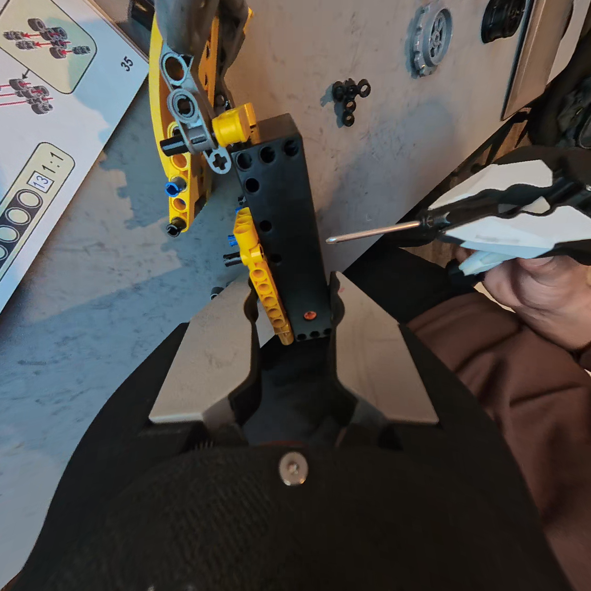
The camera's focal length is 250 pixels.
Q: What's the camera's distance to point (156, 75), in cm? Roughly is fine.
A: 8 centimeters
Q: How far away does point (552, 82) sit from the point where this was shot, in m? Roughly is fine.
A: 1.07 meters
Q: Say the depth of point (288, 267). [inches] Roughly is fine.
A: 4 inches
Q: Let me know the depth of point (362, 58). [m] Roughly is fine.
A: 0.17 meters
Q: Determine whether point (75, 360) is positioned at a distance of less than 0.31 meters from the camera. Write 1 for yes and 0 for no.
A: 1
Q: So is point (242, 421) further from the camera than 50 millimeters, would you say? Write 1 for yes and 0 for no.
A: 1
